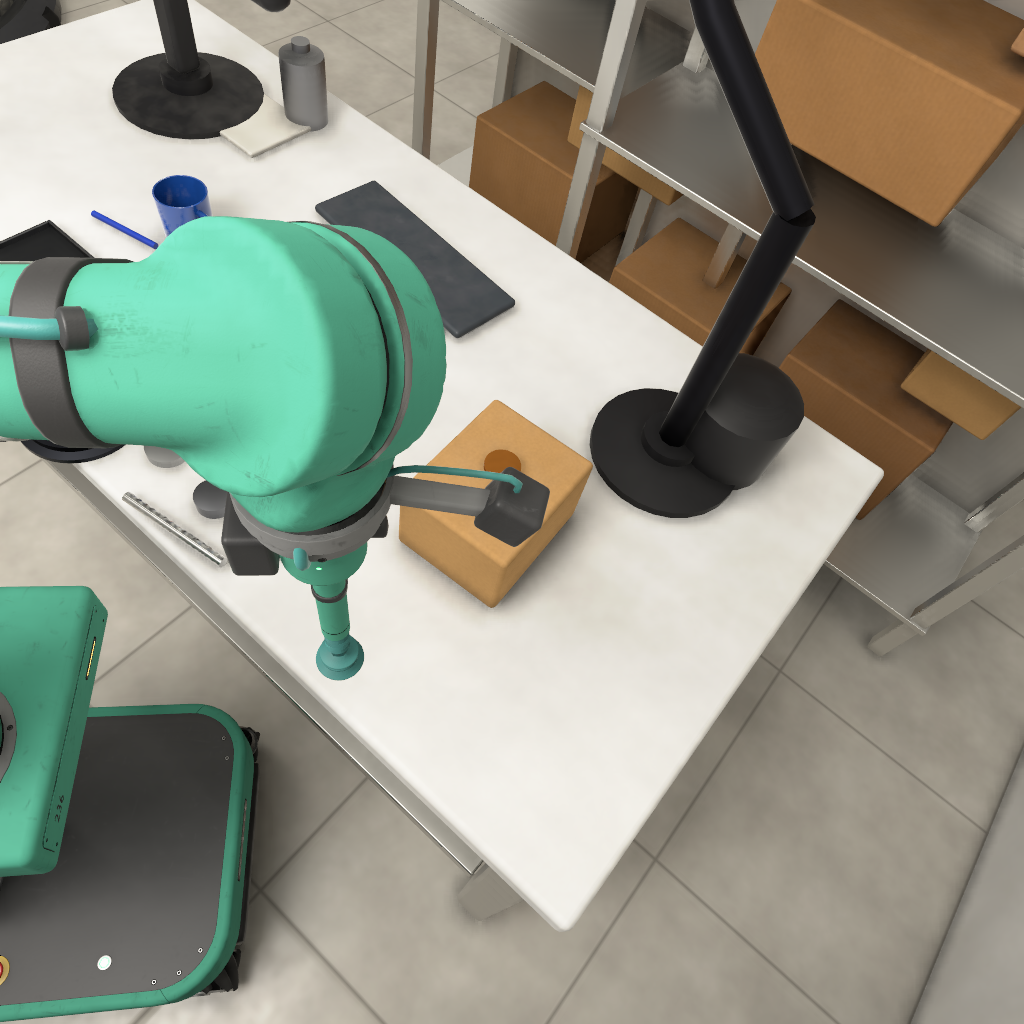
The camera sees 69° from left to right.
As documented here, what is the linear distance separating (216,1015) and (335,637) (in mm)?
1367

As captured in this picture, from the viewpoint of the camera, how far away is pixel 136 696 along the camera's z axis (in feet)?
5.549

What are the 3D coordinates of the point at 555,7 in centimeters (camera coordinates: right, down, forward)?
(11.5, -133.4, 198.1)

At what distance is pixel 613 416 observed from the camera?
1.278 meters

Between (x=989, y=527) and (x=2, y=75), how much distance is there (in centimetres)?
281.1

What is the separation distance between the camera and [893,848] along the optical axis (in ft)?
5.808

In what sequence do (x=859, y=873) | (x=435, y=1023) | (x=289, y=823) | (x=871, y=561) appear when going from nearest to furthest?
1. (x=435, y=1023)
2. (x=289, y=823)
3. (x=859, y=873)
4. (x=871, y=561)

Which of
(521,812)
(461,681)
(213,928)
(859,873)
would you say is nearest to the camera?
(521,812)

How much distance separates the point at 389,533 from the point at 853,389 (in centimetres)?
123.4

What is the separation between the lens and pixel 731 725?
186.8 cm

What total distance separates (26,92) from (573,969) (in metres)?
2.106

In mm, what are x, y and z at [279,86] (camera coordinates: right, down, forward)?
(-513, -939, 1654)

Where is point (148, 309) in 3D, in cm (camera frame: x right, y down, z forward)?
(-10.8, -6.0, 22.3)

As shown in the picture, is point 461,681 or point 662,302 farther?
point 662,302

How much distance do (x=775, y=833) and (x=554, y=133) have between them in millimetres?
1957

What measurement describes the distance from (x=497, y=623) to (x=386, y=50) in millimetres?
3063

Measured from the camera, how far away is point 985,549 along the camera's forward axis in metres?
2.282

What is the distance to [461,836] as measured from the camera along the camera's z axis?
36.95 inches

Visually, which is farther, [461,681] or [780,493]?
[780,493]

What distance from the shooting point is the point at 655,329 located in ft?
4.703

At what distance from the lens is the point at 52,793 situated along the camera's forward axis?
0.782 m

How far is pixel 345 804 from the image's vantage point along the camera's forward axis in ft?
5.381

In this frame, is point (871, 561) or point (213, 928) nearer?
point (213, 928)
